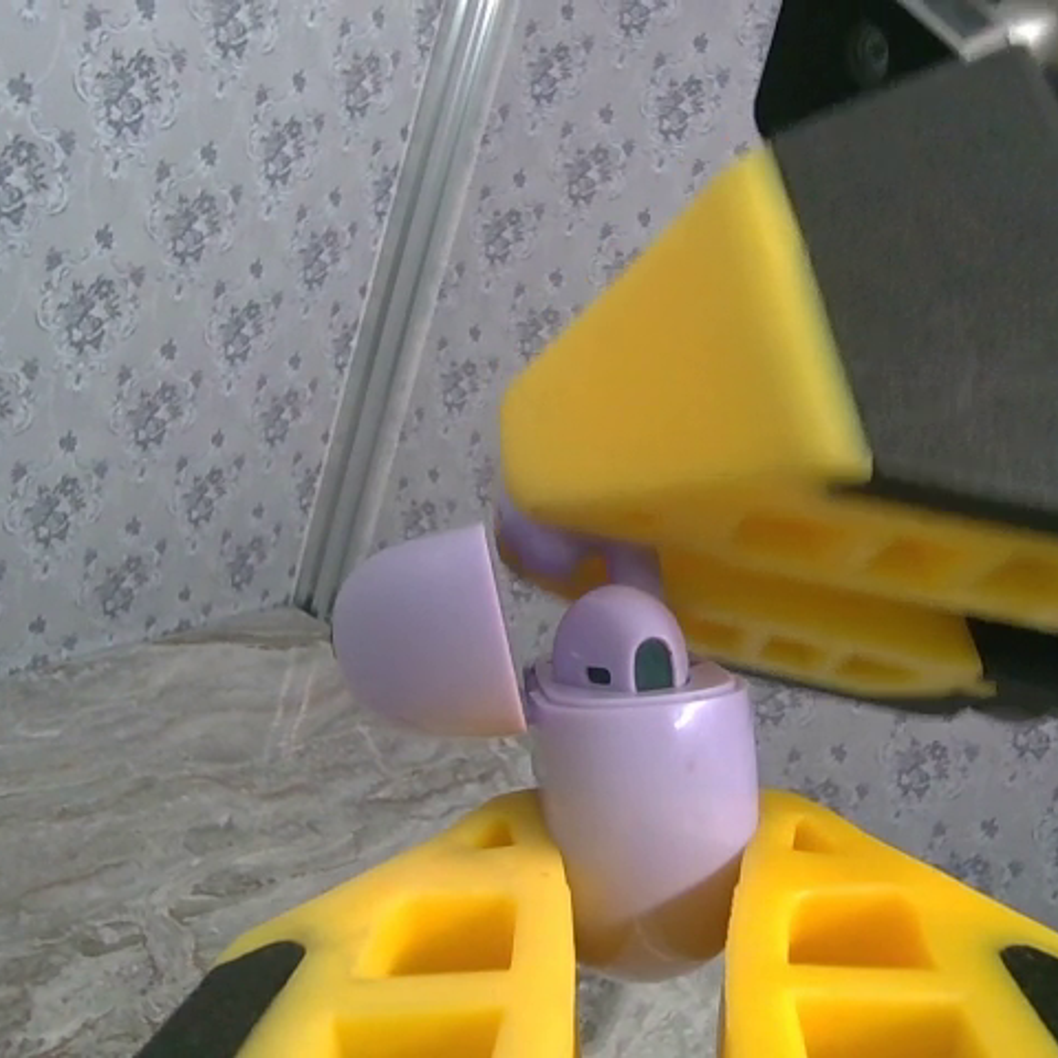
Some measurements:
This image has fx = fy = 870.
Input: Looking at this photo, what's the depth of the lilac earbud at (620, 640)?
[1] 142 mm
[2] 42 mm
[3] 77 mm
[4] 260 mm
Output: [3]
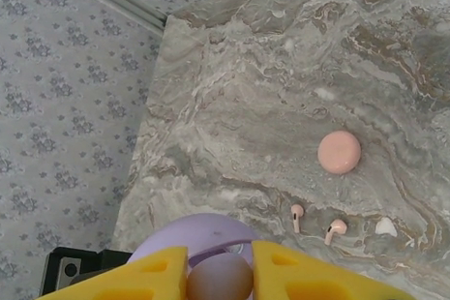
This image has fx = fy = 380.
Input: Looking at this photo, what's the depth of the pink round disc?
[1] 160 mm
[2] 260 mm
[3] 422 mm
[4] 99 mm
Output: [3]
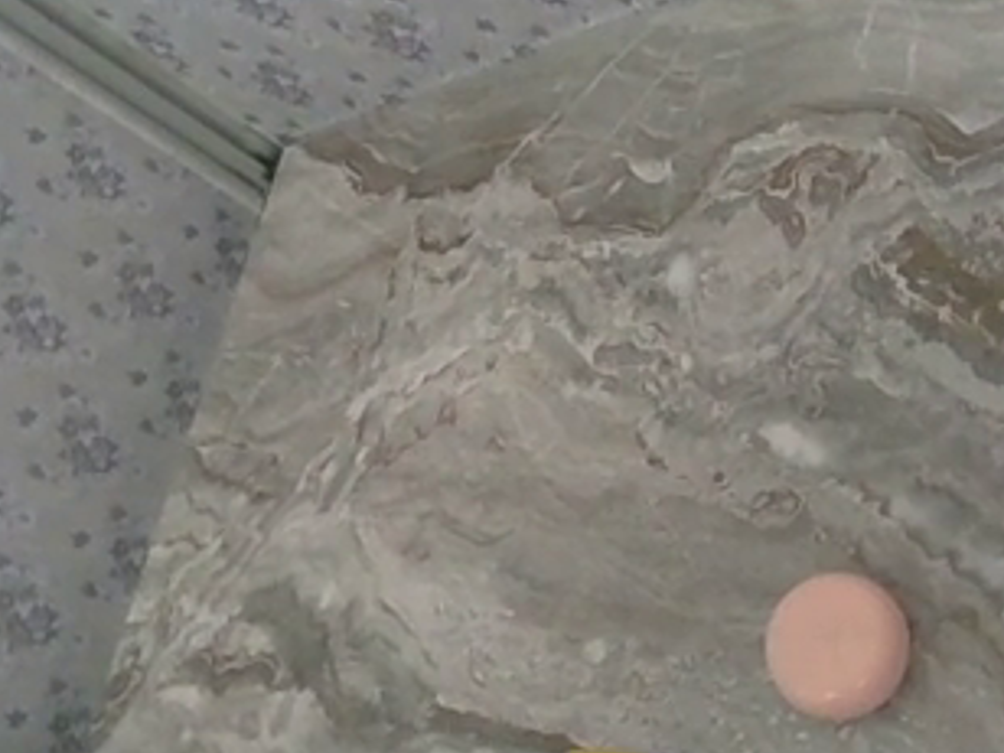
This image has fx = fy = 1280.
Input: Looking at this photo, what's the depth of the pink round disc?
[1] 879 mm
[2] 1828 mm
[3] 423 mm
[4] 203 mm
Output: [3]
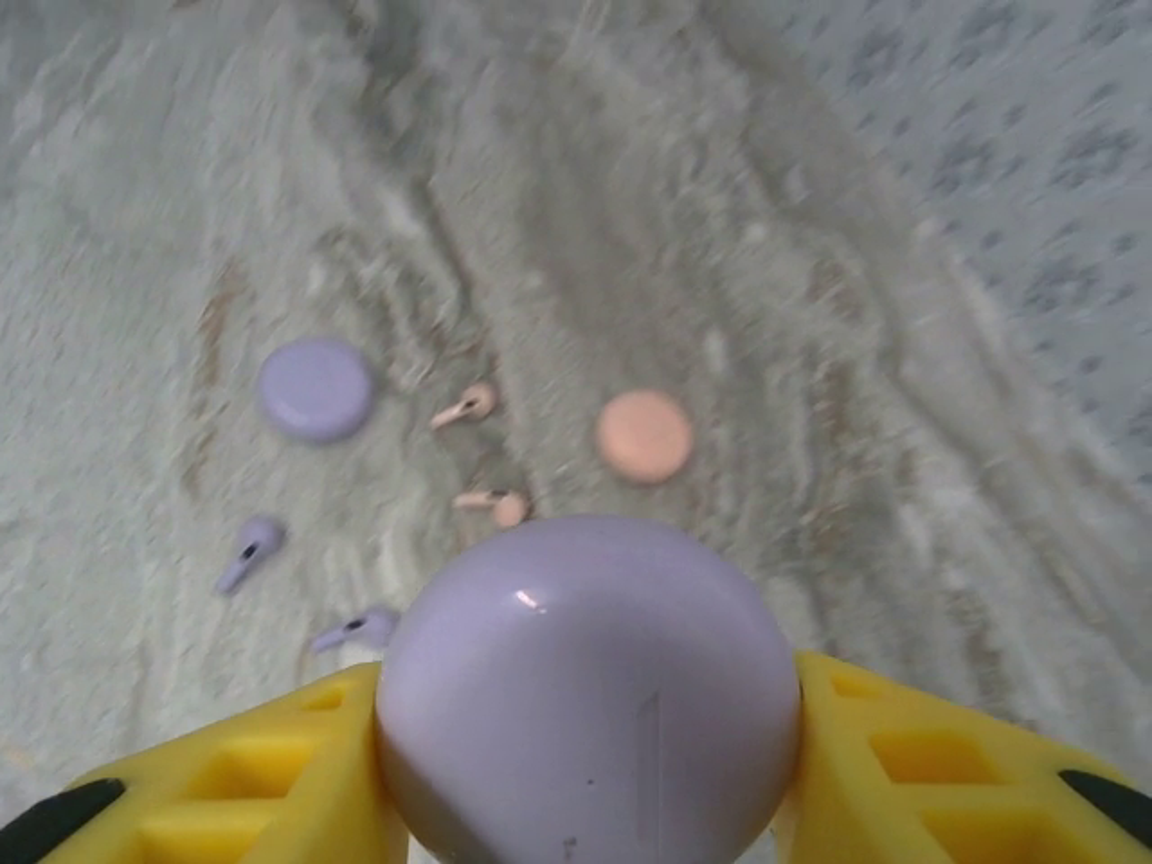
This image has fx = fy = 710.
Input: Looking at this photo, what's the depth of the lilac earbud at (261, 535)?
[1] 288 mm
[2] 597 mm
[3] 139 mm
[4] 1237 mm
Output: [1]
